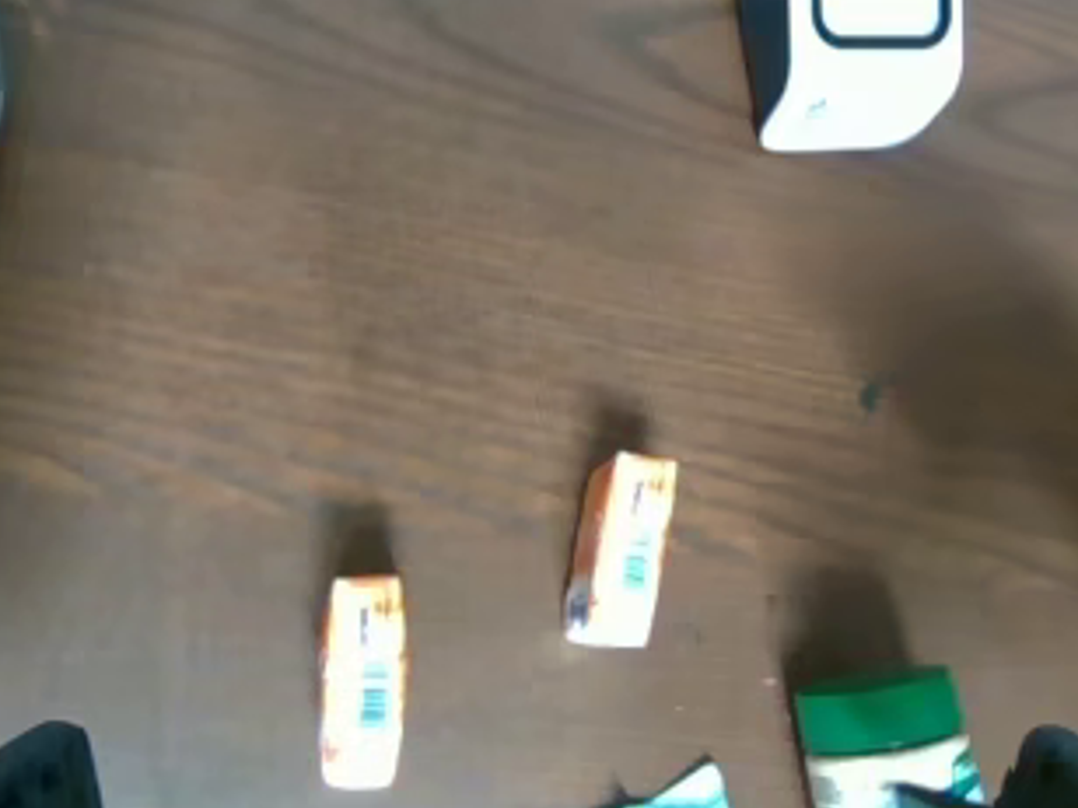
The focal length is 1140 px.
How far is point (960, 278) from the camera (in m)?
0.574
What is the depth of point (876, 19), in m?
0.513
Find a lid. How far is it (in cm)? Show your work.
Position in the image: (869, 715)
Opposite edges: (801, 725), (957, 702)
Size in the image = √((957 − 801)² + (725 − 702)²) = 158 px
Physical size ≈ 6.2 cm
Depth = focal length × physical size / size in the image = 1140 × 6.2 / 158 = 44.7 cm
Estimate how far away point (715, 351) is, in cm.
53.3
